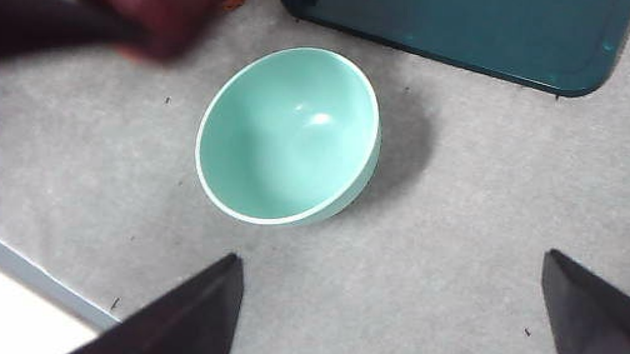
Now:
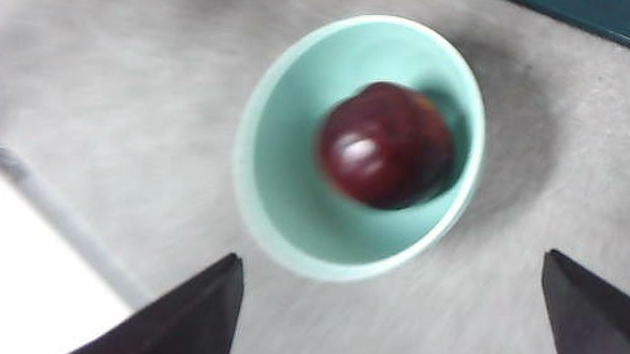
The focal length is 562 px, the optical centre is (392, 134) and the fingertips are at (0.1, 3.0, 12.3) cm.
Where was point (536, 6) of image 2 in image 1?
[408, 48]
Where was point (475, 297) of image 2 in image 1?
[381, 249]
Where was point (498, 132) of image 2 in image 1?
[389, 133]
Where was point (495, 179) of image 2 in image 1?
[389, 165]
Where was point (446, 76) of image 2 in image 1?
[351, 86]
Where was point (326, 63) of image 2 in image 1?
[261, 84]
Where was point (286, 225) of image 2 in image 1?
[228, 200]
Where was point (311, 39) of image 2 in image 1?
[250, 64]
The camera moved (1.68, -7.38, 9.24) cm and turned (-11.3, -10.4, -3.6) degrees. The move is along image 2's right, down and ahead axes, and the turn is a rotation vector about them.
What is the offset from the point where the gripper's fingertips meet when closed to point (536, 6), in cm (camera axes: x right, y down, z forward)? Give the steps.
Match in image 1: (408, 48)
Lens distortion: small
Corrected for the turn = (408, 48) rotated by (11.3, 10.4, 3.6) degrees = (525, -70)
Disparity in y = -70 − 6 = -76 px
Pixels from centre = -70 − 134 = -204 px
Depth = (focal length × move down − pixels from centre × move ahead) / disparity = (562 × (-7.38) − (-204) × 9.24) / (-76) = (-4147.56 − (-1884.96)) / (-76) = -2262.6 / (-76) = 29.8 cm
Right of the camera = (x − centre x) × depth / focal length = (536 − 392) × 29.8 / 562 = 7.6 cm
Down from the camera = (y − centre y) × depth / focal length = (6 − 134) × 29.8 / 562 = -6.8 cm
Offset = (right, down, depth) − fingertips = (7.6, -6.8, 29.8) − (0.1, 3.0, 12.3) = (7.5, -9.8, 17.5) cm
Is that point where the fingertips would close? no
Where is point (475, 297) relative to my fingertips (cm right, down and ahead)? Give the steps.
Match in image 1: (381, 249)
Lens distortion: small
Corrected for the turn = (381, 249) rotated by (11.3, 10.4, 3.6) degrees = (480, 139)
Disparity in y = 139 − 297 = -158 px
Pixels from centre = 139 − 134 = 5 px
Depth = (focal length × move down − pixels from centre × move ahead) / disparity = (562 × (-7.38) − 5 × 9.24) / (-158) = (-4147.56 − 46.2) / (-158) = -4193.76 / (-158) = 26.5 cm
Right of the camera = (x − centre x) × depth / focal length = (475 − 392) × 26.5 / 562 = 3.9 cm
Down from the camera = (y − centre y) × depth / focal length = (297 − 134) × 26.5 / 562 = 7.7 cm
Offset = (right, down, depth) − fingertips = (3.9, 7.7, 26.5) − (0.1, 3.0, 12.3) = (3.8, 4.7, 14.2) cm
Is that point where the fingertips would close? no
